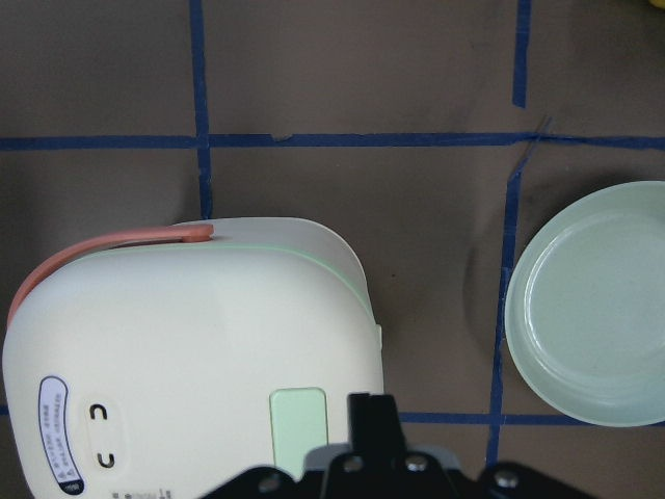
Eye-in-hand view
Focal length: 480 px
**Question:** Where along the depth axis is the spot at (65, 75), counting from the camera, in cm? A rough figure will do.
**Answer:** 37 centimetres

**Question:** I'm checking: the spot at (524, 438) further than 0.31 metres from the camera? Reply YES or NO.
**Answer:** YES

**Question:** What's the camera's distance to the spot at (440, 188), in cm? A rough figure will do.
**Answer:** 38 centimetres

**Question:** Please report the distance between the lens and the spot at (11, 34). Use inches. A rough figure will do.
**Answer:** 15 inches

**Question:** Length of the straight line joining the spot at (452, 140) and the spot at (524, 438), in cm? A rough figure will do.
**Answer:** 27 centimetres

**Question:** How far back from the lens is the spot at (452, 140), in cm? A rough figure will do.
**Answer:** 37 centimetres

